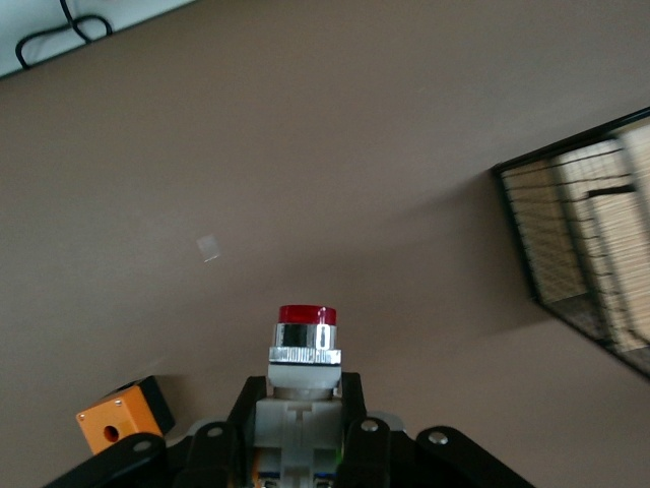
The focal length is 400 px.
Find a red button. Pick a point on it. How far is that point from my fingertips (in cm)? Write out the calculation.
Where the fingertips would meet: pixel (303, 397), depth ~ 16.4 cm
Red button: pixel (291, 314), depth ~ 16.0 cm
Ahead = object depth - fingertip depth = 16.0 - 16.4 = -0.4 cm
Right of the fingertips ~ -0.4 cm
Down from the fingertips ~ -3.5 cm
Distance = sqrt(ahead**2 + right**2 + down**2) = sqrt((-0.4)**2 + (-0.4)**2 + (-3.5)**2) = 3.5 cm
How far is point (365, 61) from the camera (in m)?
0.436
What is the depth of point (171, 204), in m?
0.495
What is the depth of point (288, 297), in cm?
48.3
